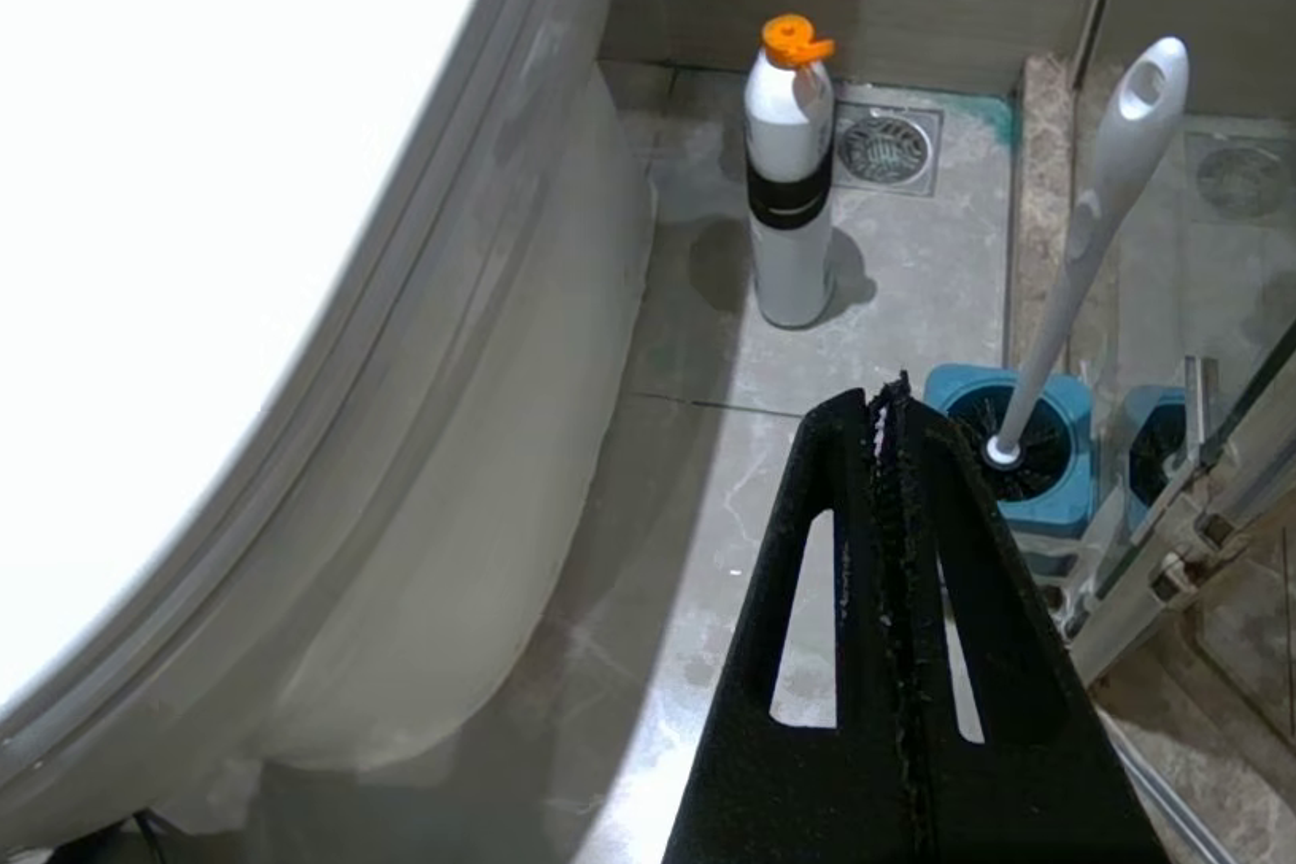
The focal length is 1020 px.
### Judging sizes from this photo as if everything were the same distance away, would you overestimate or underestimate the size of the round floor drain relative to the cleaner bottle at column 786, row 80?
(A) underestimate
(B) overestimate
A

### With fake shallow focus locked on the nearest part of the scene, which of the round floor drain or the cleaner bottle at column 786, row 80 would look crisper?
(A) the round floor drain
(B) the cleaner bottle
B

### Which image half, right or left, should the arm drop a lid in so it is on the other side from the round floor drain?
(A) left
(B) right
A

